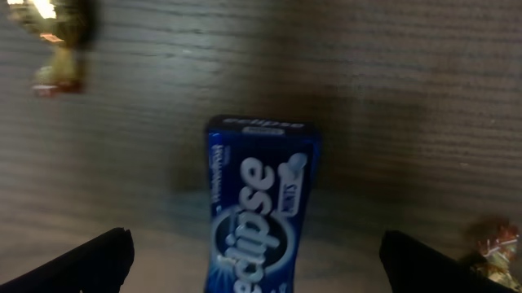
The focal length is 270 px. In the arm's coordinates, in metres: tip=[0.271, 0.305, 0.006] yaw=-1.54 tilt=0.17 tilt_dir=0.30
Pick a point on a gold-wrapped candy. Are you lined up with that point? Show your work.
Gold-wrapped candy: pixel (57, 49)
Going straight down, the gripper lands at: (260, 230)
Offset right in the image ≈ -0.077 m
Offset up in the image ≈ 0.063 m
Image right, in the arm's axes = (cos(yaw), sin(yaw)) = (cos(-1.54), sin(-1.54)) = (0.031, -1.000)
Image up, in the arm's axes = (-sin(yaw), cos(yaw)) = (1.000, 0.031)
Move = offset right × image right + offset up × image up = -0.077 × (0.031, -1.000) + 0.063 × (1.000, 0.031) = (0.061, 0.079) m
Target = tip + move = (0.271, 0.305) + (0.061, 0.079) = (0.332, 0.384) m
Distance to move = √(0.061² + 0.079²) = 0.100 m
Lined up (within 0.02 m)? 0.100 ≥ 0.02, so no
